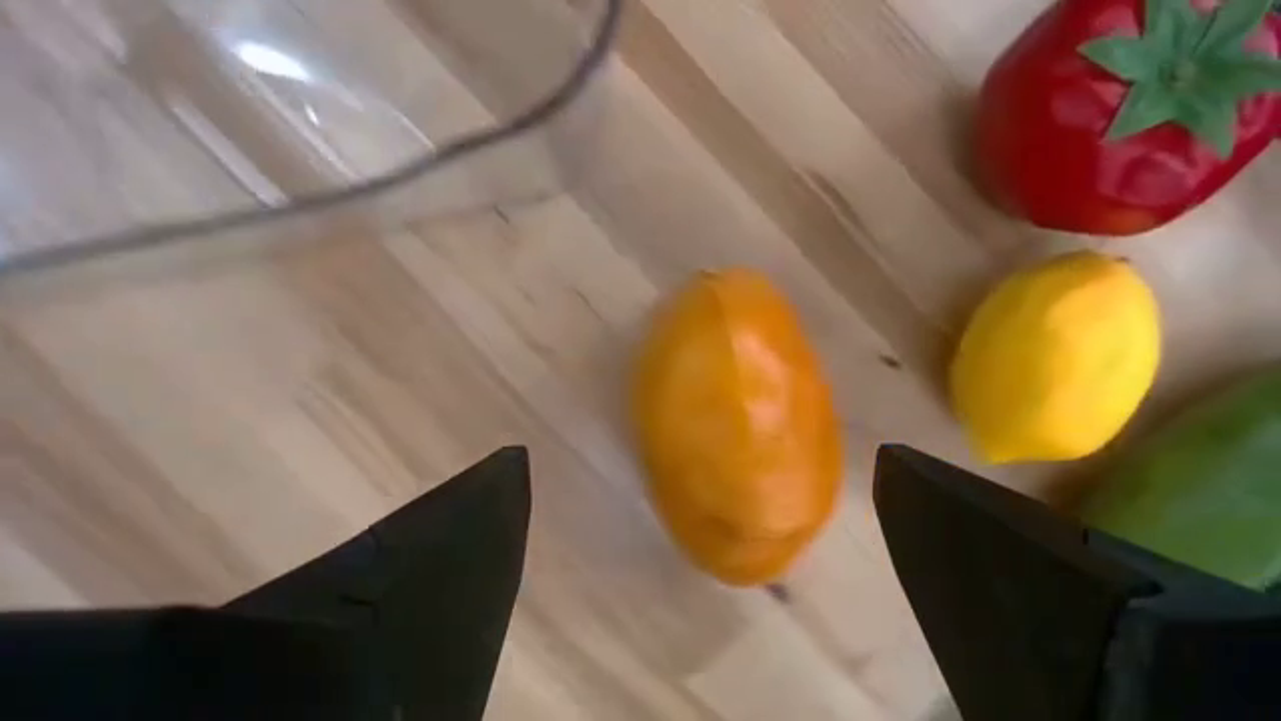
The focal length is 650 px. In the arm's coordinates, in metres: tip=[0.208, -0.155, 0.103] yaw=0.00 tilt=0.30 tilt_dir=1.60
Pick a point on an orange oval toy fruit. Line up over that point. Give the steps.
Orange oval toy fruit: at (739, 423)
Spot straight below the gripper: (694, 421)
Error right in the image ≈ 0.011 m
Error up in the image ≈ 0.000 m
Image right, in the arm's axes = (cos(yaw), sin(yaw)) = (cos(0.00), sin(0.00)) = (1.000, 0.000)
Image up, in the arm's axes = (-sin(yaw), cos(yaw)) = (0.000, 1.000)
Move = error right * image right + error up * image up = 0.011 * (1.000, 0.000) + 0.000 * (0.000, 1.000) = (0.011, 0.000) m
New position = tip + move = (0.208, -0.155) + (0.011, 0.000) = (0.219, -0.155) m
Distance to move = sqrt(0.011^2 + 0.000^2) = 0.011 m
Lined up before moving (within 0.02 m)? 0.011 < 0.02, so yes
